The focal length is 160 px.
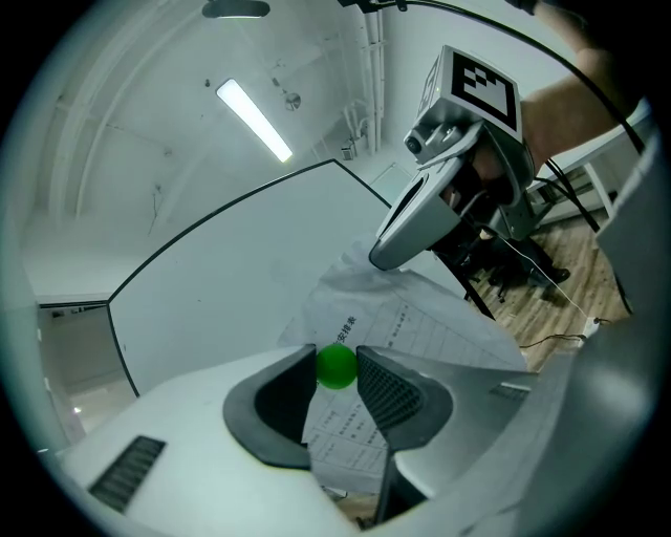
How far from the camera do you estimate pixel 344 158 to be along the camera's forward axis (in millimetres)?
2745

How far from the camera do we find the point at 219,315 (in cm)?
35.0

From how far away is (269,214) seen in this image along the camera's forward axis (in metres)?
0.489

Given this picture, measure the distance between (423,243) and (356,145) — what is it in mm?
3266

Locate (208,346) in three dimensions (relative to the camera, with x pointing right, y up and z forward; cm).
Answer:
(-32.3, -20.3, 31.4)

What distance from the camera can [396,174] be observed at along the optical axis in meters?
2.533

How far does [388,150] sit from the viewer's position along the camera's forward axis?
2.553 meters

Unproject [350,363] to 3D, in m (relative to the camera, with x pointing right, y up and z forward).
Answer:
(0.012, -0.072, 0.107)

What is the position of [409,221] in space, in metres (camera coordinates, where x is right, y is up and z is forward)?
(0.049, 0.030, 0.097)

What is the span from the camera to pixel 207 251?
15.82 inches

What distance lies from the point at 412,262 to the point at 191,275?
704 millimetres

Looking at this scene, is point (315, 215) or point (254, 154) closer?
point (315, 215)

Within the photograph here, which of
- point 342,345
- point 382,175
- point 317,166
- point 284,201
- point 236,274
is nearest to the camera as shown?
point 342,345

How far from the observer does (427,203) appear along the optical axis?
0.286 feet

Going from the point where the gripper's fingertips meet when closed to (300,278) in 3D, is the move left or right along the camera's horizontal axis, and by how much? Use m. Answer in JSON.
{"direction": "left", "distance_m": 0.104}

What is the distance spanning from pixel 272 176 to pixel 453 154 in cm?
298.3

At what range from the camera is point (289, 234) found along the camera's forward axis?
0.475 m

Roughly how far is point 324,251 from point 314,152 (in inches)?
108.44

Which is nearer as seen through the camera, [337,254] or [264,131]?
[337,254]

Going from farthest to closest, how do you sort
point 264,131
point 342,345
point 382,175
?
point 382,175 > point 264,131 > point 342,345

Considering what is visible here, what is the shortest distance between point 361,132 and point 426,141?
3159 mm

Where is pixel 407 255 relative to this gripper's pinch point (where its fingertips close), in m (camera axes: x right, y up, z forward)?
(0.045, 0.062, 0.001)

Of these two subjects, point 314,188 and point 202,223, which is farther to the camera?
point 314,188

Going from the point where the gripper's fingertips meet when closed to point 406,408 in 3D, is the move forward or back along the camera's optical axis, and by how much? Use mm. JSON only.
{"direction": "back", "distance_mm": 54}

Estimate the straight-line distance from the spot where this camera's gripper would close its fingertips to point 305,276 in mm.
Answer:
339

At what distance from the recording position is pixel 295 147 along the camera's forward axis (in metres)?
2.166

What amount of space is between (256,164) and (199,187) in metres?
0.899
